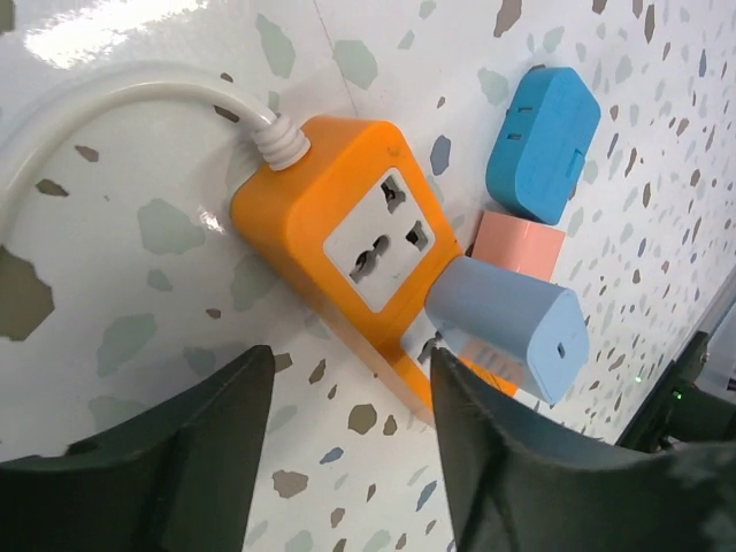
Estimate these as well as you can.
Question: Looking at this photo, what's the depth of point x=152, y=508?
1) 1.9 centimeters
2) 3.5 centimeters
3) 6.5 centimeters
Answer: 3

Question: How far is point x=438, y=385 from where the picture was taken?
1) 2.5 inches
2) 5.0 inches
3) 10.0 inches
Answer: 2

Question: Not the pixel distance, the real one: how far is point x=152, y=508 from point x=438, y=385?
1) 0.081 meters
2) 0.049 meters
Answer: 1

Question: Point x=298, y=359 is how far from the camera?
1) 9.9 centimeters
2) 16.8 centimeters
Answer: 2

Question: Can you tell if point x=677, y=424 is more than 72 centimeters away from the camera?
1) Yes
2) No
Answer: 2

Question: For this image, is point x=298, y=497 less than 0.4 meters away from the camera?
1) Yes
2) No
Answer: 1

